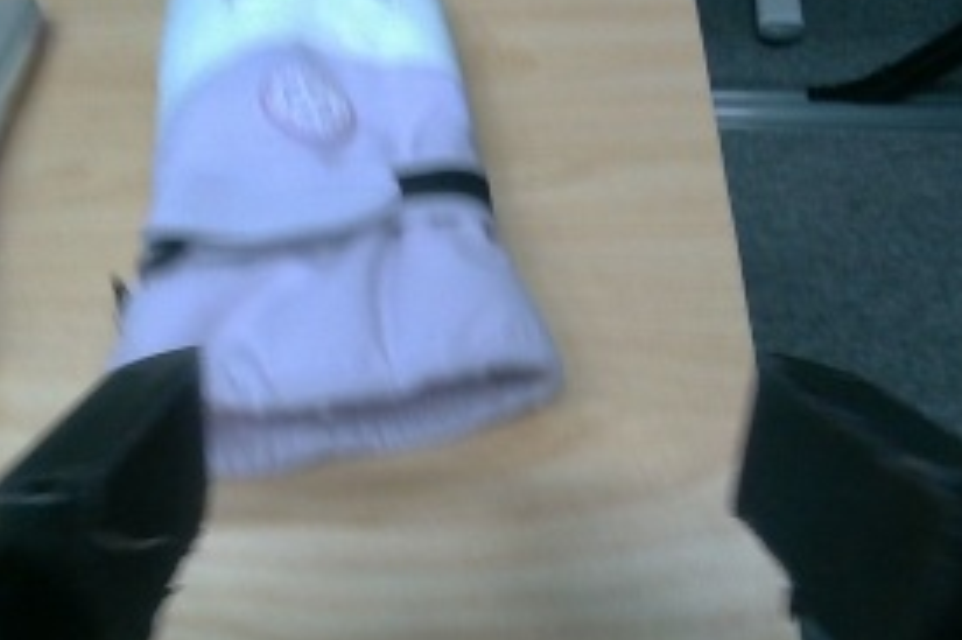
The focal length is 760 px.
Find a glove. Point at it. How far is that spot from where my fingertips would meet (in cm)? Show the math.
Where the fingertips would meet: at (457, 407), depth ~ 11.2 cm
Glove: at (330, 267), depth ~ 19.6 cm
Forward = object depth - fingertip depth = 19.6 - 11.2 = 8.4 cm
Right of the fingertips ~ -2.6 cm
Down from the fingertips ~ -3.1 cm
Straight-line distance = sqrt(forward**2 + right**2 + down**2) = sqrt(8.4**2 + (-2.6)**2 + (-3.1)**2) = 9.3 cm
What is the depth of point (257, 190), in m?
0.209
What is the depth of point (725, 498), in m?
0.179
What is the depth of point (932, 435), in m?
0.075
